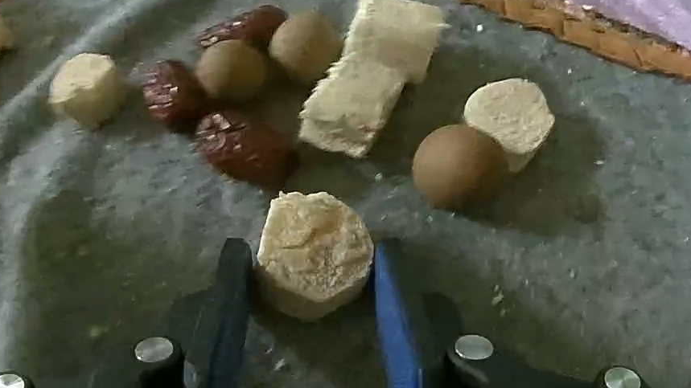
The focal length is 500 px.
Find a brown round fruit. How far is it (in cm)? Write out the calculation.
Pixel: (460, 166)
Endpoints: (419, 146), (494, 191)
Apparent span = √((494 − 419)² + (191 − 146)²) = 87 px
Actual span ≈ 2.3 cm
Depth = focal length × actual span / apparent span = 500 × 2.3 / 87 = 13.2 cm
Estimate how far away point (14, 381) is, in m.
0.07
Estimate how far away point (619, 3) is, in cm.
18.2
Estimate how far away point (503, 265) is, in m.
0.12
